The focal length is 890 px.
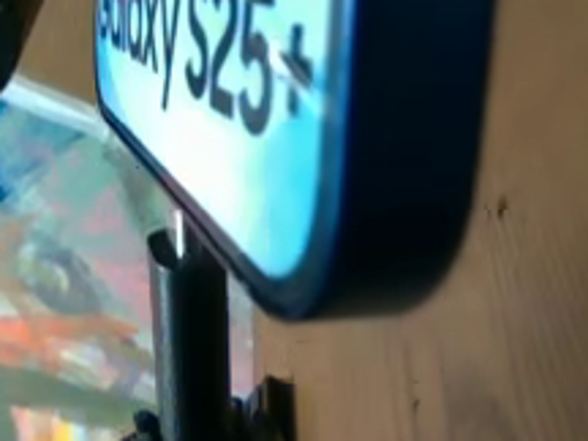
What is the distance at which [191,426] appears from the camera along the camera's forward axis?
85mm

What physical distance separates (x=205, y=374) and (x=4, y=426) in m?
1.28

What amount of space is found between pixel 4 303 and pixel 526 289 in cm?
81.9

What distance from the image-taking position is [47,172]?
99.3 cm

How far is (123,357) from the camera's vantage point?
1.18m

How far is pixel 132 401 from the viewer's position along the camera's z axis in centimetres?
122.7

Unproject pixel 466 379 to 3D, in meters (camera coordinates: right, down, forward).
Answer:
(0.088, 0.082, 0.481)

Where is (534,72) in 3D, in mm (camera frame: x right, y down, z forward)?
(137, -87, 531)

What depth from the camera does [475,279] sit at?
508mm

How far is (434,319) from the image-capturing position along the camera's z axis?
530 millimetres

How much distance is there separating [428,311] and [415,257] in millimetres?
505

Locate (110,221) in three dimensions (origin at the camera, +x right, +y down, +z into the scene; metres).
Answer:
(-0.221, 0.001, 1.037)

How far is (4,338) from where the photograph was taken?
115.4 centimetres

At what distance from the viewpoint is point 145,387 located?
121.2cm

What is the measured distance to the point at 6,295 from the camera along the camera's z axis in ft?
3.63
